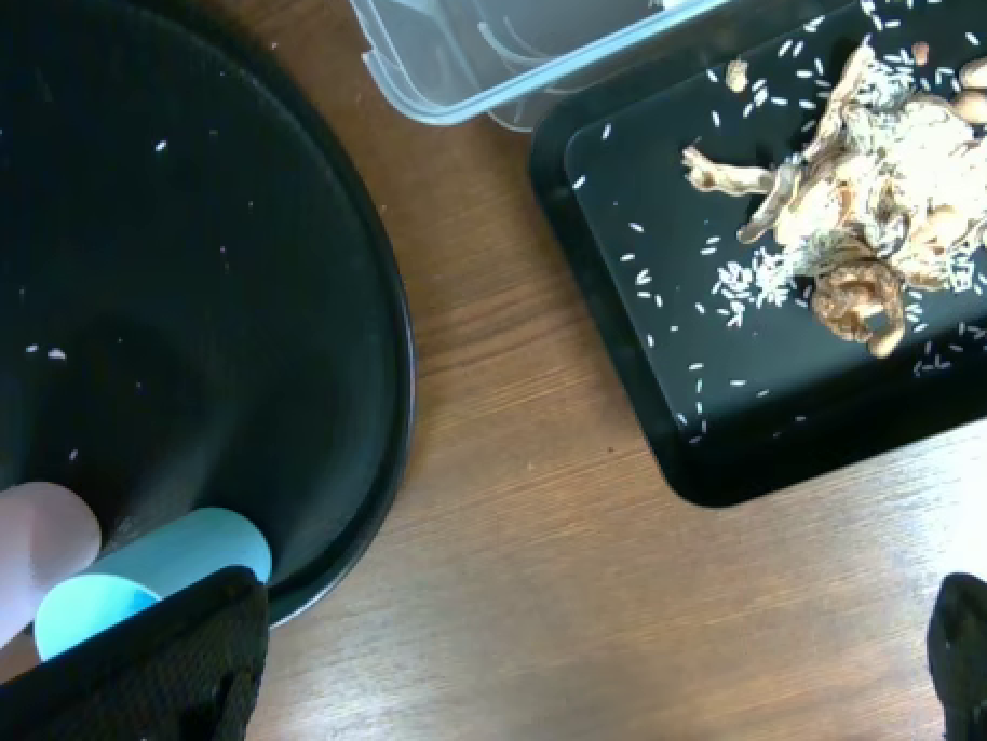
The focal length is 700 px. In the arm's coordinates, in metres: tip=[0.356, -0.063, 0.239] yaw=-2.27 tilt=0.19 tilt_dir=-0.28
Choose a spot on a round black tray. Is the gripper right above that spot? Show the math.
Round black tray: at (147, 234)
Spot straight below the gripper: (638, 298)
Gap right in the picture ≈ -0.241 m
Gap up in the picture ≈ 0.027 m
Picture right, in the arm's axes = (cos(yaw), sin(yaw)) = (cos(-2.27), sin(-2.27)) = (-0.644, -0.765)
Picture up, in the arm's axes = (-sin(yaw), cos(yaw)) = (0.765, -0.644)
Move = gap right × picture right + gap up × picture up = -0.241 × (-0.644, -0.765) + 0.027 × (0.765, -0.644) = (0.176, 0.167) m
New position = tip + move = (0.356, -0.063) + (0.176, 0.167) = (0.532, 0.104) m
Length of the move = √(0.176² + 0.167²) = 0.243 m
Lined up (within 0.02 m)? 0.243 ≥ 0.02, so no
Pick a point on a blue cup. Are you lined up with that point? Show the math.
Blue cup: at (176, 556)
Spot straight below the gripper: (638, 298)
Gap right in the picture ≈ -0.212 m
Gap up in the picture ≈ -0.117 m
Picture right, in the arm's axes = (cos(yaw), sin(yaw)) = (cos(-2.27), sin(-2.27)) = (-0.644, -0.765)
Picture up, in the arm's axes = (-sin(yaw), cos(yaw)) = (0.765, -0.644)
Move = gap right × picture right + gap up × picture up = -0.212 × (-0.644, -0.765) + (-0.117) × (0.765, -0.644) = (0.047, 0.238) m
New position = tip + move = (0.356, -0.063) + (0.047, 0.238) = (0.403, 0.175) m
Length of the move = √(0.047² + 0.238²) = 0.243 m
Lined up (within 0.02 m)? 0.243 ≥ 0.02, so no
